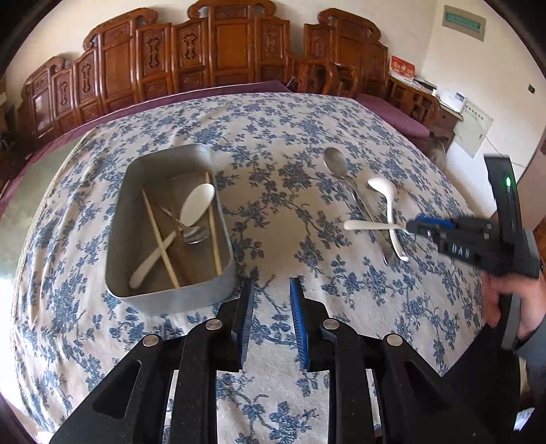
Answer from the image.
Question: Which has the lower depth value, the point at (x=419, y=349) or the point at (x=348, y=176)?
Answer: point at (x=419, y=349)

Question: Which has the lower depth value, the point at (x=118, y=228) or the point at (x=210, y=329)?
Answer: point at (x=210, y=329)

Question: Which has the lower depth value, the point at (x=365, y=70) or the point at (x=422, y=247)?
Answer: point at (x=422, y=247)

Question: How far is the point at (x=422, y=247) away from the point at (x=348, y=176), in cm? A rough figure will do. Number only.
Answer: 17

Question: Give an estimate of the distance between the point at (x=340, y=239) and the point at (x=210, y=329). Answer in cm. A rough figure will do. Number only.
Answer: 21

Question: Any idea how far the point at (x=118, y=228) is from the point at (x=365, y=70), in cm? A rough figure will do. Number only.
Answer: 169

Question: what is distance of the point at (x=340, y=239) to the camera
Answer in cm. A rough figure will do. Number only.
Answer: 25

